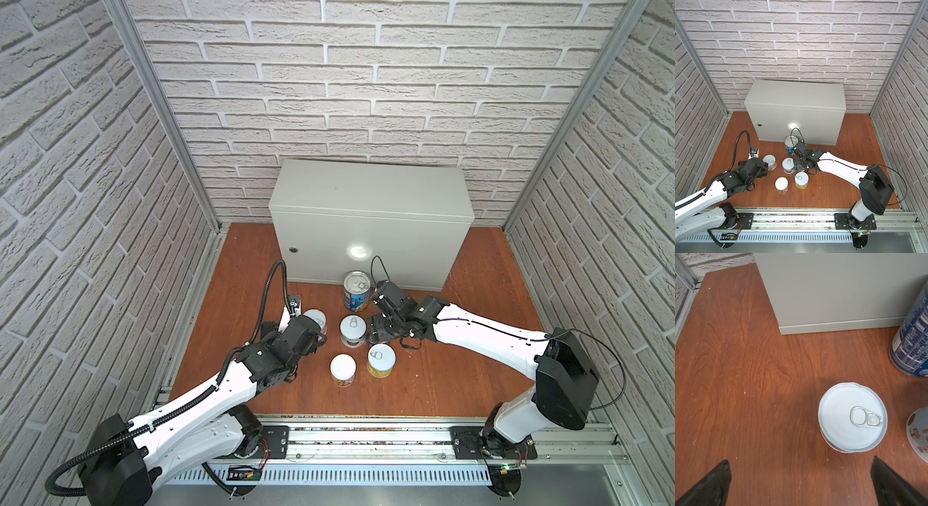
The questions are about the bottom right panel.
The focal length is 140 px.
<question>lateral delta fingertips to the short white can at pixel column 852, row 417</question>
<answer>Right by 60 millimeters.</answer>
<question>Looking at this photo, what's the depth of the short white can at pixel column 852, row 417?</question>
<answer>162 millimeters.</answer>
